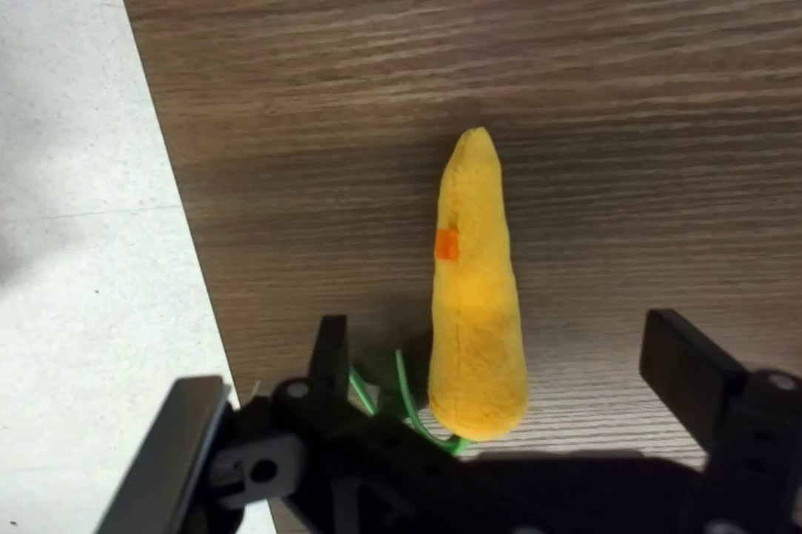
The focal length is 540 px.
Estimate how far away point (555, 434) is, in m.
0.253
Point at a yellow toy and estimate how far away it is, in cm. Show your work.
Location: (478, 311)
Edge pixels: (439, 186), (469, 443)
Apparent span = √((469 - 439)² + (443 - 186)²) = 259 px
True span ≈ 8.6 cm
Depth = focal length × true span / apparent span = 540 × 8.6 / 259 = 17.9 cm
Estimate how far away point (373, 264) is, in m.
0.222
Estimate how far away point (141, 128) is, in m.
0.937
